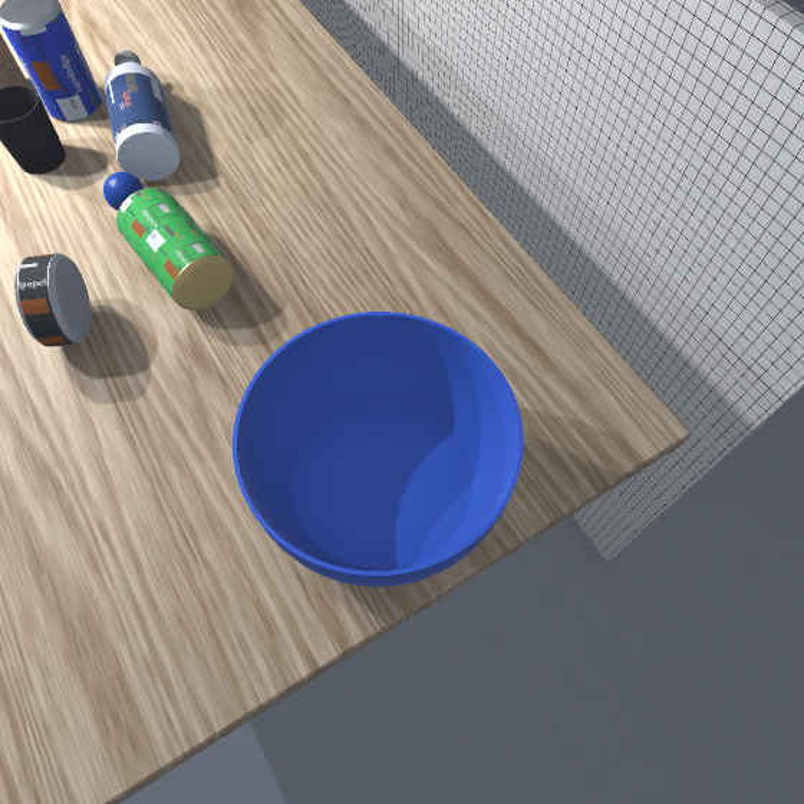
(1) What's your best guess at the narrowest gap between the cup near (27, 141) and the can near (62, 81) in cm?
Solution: 3 centimeters
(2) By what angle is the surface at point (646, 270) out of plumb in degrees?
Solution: 0°
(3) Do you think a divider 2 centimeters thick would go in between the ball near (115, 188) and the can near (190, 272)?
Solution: Yes
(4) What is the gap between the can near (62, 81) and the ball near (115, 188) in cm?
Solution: 14 centimeters
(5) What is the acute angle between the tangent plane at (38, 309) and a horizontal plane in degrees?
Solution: 48°
